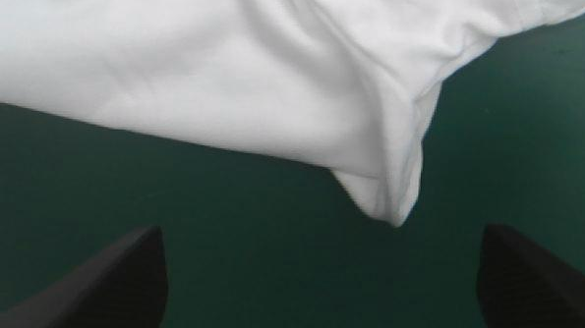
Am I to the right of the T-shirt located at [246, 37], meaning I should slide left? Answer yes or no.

yes

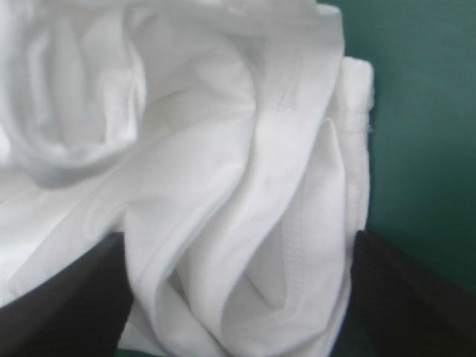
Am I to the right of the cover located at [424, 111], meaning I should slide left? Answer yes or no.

no

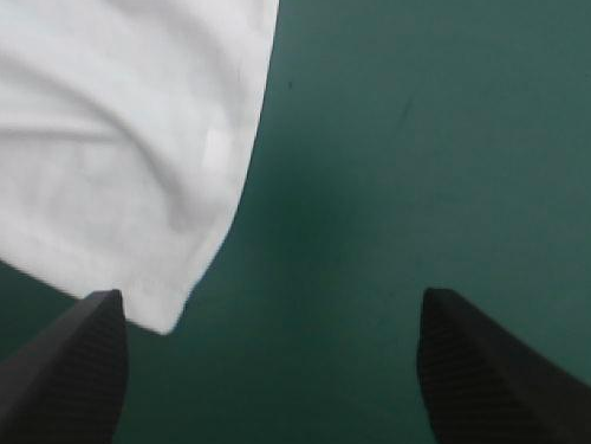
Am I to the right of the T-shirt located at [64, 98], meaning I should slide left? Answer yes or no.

yes

